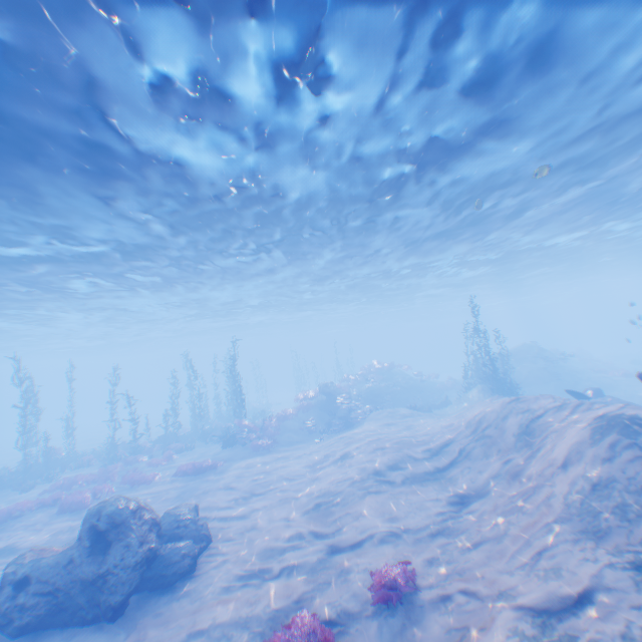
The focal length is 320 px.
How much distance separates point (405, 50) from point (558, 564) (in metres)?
11.4

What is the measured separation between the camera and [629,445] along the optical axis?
275 inches

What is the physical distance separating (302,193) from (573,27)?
9.26m

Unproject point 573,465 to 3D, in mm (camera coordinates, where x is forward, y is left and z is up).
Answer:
(7707, -6057, -3480)

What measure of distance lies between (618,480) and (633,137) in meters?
13.9

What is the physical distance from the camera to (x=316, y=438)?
22.4 metres

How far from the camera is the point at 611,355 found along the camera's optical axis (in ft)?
156

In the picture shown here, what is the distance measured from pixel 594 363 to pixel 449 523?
127ft

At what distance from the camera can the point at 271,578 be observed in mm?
8406

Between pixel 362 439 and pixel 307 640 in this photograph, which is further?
pixel 362 439

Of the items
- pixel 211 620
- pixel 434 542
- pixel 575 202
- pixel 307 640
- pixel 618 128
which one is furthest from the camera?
pixel 575 202

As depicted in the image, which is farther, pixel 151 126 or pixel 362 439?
pixel 362 439

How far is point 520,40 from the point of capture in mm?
7938

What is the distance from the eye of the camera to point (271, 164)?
11.5 meters

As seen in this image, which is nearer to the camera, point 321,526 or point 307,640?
point 307,640

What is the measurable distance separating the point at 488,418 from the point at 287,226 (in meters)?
12.9

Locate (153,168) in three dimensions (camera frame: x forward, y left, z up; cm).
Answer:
(1087, 565, 518)

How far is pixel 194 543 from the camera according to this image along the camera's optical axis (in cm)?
972

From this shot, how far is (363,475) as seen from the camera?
13.0 metres

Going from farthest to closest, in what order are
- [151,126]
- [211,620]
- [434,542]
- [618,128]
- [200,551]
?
[618,128]
[200,551]
[151,126]
[434,542]
[211,620]

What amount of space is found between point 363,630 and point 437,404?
24.4 m

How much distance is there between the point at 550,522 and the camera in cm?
689

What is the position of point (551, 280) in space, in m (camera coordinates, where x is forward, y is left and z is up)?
(46.75, -33.53, 5.92)
